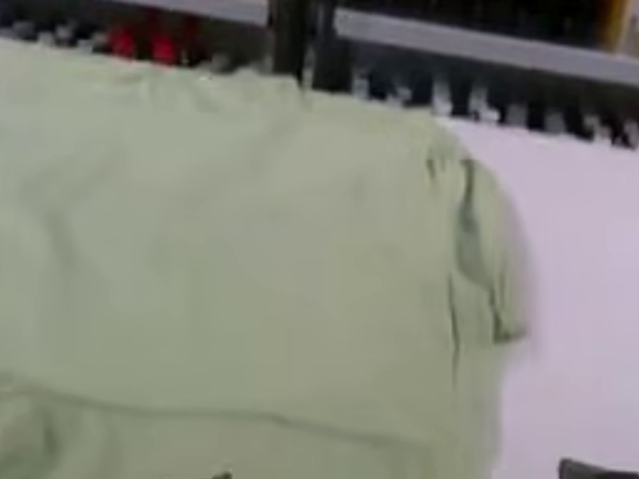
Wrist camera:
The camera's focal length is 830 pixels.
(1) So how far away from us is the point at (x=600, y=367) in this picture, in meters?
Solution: Its depth is about 0.380 m.
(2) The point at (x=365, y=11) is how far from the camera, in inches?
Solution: Its depth is about 53.3 in.
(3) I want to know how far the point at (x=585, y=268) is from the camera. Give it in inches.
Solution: The camera is 18.7 in from the point at (x=585, y=268).
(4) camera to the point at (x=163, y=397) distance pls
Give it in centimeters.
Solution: The depth is 32.3 cm.
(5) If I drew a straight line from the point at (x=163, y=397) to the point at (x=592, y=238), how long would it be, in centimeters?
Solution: Just about 30.7 cm.
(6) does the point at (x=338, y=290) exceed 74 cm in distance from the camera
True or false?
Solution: false
